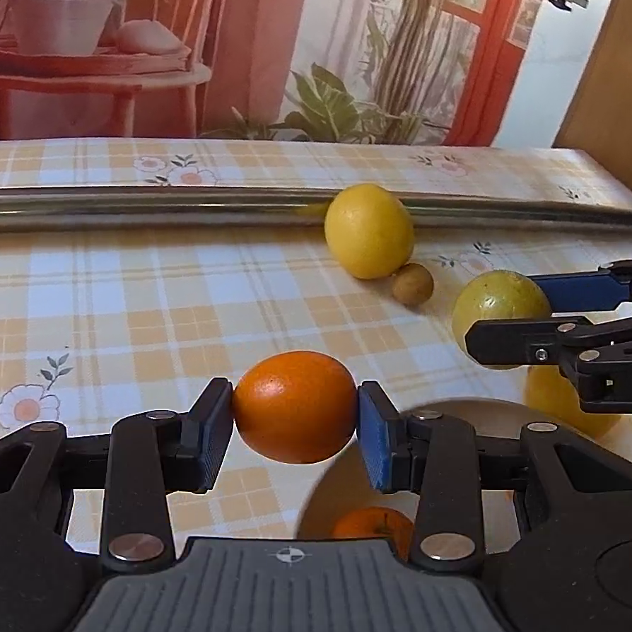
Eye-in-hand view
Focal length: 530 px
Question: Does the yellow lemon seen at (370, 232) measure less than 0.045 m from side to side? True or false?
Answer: False

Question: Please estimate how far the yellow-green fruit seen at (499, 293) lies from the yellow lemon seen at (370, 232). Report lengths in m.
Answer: 0.113

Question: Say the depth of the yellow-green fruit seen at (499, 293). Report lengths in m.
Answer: 0.220

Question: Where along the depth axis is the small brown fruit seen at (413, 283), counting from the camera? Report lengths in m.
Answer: 0.325

